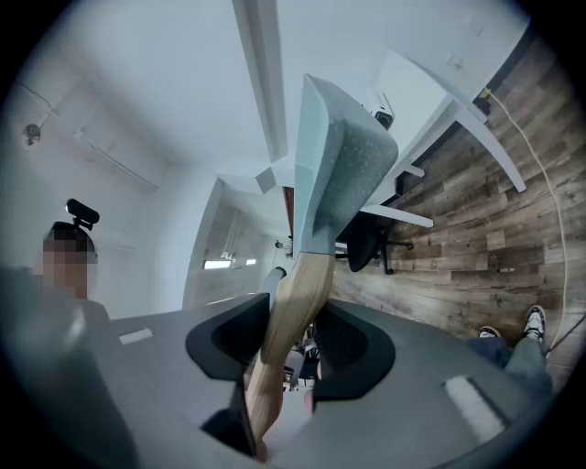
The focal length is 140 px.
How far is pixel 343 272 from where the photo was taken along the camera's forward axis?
9.152 feet

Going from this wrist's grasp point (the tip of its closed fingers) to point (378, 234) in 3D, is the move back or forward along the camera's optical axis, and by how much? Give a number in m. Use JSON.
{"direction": "forward", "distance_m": 1.031}

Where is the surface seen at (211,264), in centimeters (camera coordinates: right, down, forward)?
(-203.7, 81.3, 307.7)

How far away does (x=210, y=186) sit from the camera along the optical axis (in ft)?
5.10

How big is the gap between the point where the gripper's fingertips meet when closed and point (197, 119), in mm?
1552

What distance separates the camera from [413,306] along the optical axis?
3.001 feet

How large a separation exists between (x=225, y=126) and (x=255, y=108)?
37.4 centimetres

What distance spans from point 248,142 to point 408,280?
6.709 feet

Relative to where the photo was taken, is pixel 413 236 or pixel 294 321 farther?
pixel 413 236

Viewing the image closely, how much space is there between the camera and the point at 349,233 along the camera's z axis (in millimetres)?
1624

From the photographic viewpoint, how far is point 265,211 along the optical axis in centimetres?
339.7

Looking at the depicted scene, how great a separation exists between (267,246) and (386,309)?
17.150 feet

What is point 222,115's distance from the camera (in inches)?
33.92

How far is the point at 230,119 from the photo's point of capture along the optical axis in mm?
906

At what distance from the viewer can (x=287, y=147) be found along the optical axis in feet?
4.59

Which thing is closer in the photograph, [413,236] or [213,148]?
[413,236]

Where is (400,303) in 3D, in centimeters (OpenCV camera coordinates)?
(106.6, 71.9, 107.9)

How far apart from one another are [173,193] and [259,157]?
4.480ft

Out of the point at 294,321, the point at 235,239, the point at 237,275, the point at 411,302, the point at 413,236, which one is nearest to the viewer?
the point at 294,321

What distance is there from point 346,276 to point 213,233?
323.0 cm

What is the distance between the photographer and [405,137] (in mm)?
376

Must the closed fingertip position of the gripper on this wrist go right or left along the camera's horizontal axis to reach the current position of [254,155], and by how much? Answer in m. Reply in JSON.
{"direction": "left", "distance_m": 0.422}

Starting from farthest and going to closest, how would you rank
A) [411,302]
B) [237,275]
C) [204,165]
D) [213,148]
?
[237,275] → [204,165] → [213,148] → [411,302]

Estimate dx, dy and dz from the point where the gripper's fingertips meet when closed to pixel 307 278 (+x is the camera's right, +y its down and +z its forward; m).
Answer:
(0.015, -0.024, -0.025)

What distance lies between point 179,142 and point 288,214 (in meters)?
2.64

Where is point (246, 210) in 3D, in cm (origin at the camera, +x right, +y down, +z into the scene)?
(-129.0, -58.7, 368.5)

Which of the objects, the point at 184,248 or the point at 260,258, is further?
the point at 260,258
